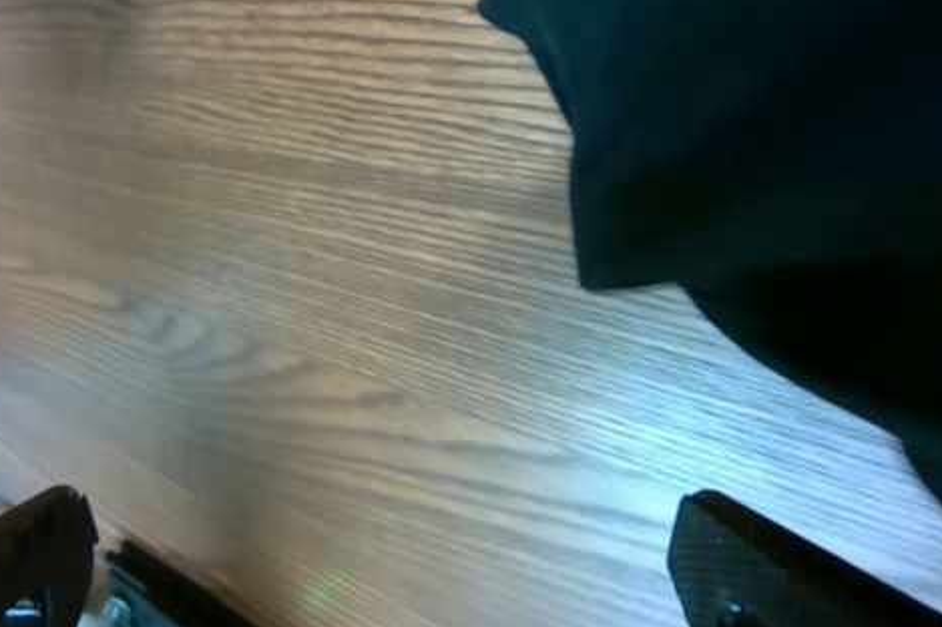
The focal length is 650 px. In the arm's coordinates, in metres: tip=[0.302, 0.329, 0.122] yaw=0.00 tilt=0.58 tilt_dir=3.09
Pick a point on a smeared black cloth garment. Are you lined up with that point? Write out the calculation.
Smeared black cloth garment: pixel (786, 63)
Spot straight below the gripper: (619, 265)
Offset right in the picture ≈ 0.031 m
Offset up in the picture ≈ 0.059 m
Picture right, in the arm's axes = (cos(yaw), sin(yaw)) = (cos(0.00), sin(0.00)) = (1.000, 0.000)
Picture up, in the arm's axes = (-sin(yaw), cos(yaw)) = (0.000, 1.000)
Move = offset right * picture right + offset up * picture up = 0.031 * (1.000, 0.000) + 0.059 * (0.000, 1.000) = (0.031, 0.059) m
Target = tip + move = (0.302, 0.329) + (0.031, 0.059) = (0.333, 0.388) m
Distance to move = sqrt(0.031^2 + 0.059^2) = 0.067 m
Lined up (within 0.02 m)? 0.067 >= 0.02, so no
